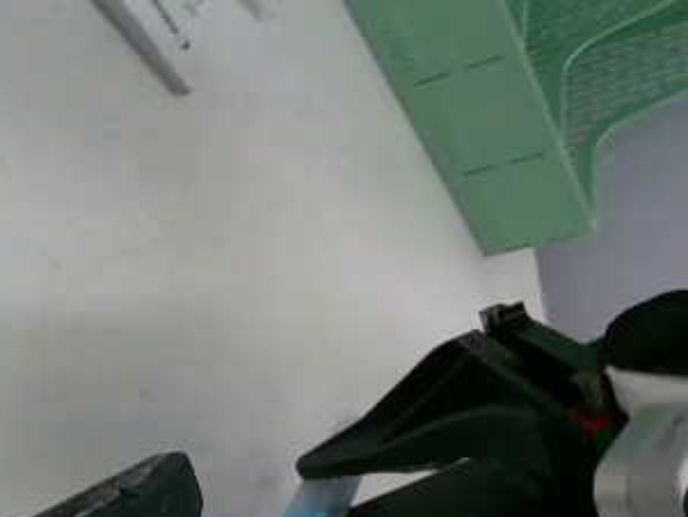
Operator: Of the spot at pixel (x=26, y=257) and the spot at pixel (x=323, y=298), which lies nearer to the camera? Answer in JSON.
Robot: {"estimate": "spot at pixel (x=26, y=257)"}
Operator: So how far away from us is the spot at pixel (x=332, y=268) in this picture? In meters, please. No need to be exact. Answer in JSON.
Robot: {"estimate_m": 0.48}
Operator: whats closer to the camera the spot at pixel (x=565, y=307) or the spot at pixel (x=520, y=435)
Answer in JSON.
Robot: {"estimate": "spot at pixel (x=520, y=435)"}
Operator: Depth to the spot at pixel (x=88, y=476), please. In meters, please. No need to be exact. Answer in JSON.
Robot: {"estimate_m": 0.30}
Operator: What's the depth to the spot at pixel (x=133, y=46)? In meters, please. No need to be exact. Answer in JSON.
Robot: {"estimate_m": 0.38}
